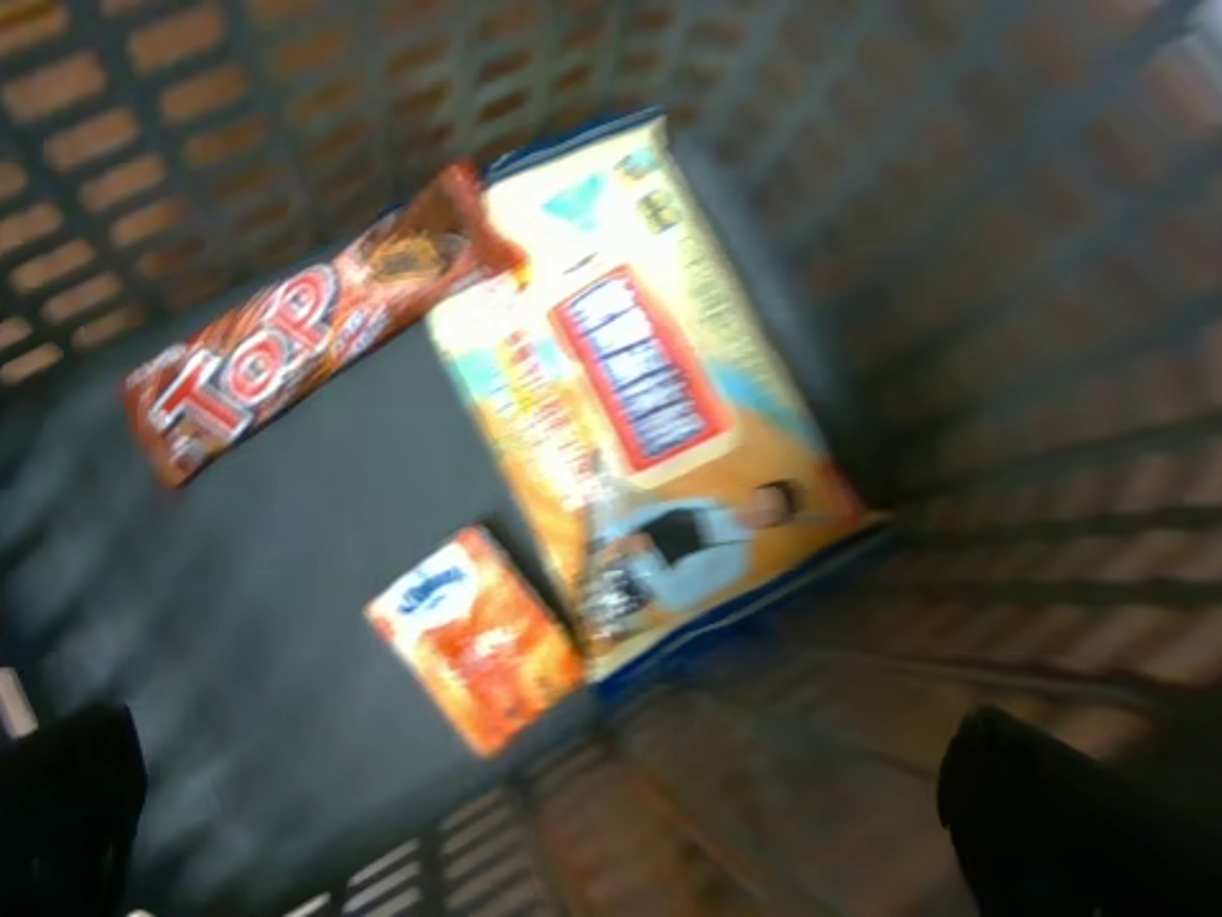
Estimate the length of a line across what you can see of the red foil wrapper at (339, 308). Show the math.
Physical size ≈ 17.5 cm
Endpoints: (138, 440), (484, 215)
Size in the image = sqrt((484 - 138)^2 + (440 - 215)^2) = 413 px
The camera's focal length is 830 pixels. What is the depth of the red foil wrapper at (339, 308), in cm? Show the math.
Depth = focal length * physical size / size in the image = 830 * 17.5 / 413 = 35.2 cm
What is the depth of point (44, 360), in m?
0.341
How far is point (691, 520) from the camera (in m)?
0.325
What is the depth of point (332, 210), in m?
0.344
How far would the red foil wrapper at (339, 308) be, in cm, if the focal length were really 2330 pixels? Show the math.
Depth = focal length * physical size / size in the image = 2330 * 17.5 / 413 = 98.7 cm
